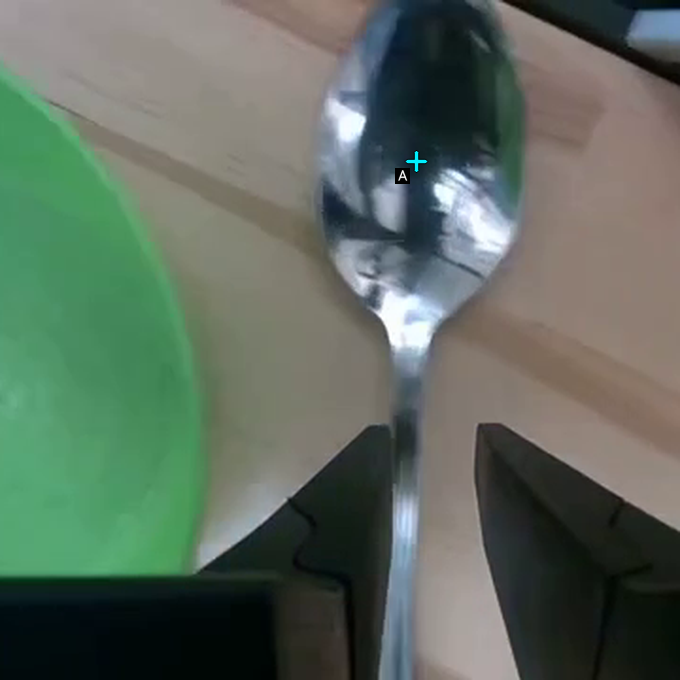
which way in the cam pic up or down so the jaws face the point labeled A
up
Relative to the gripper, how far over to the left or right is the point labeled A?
0.2 inches left
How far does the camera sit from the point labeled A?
4.4 inches
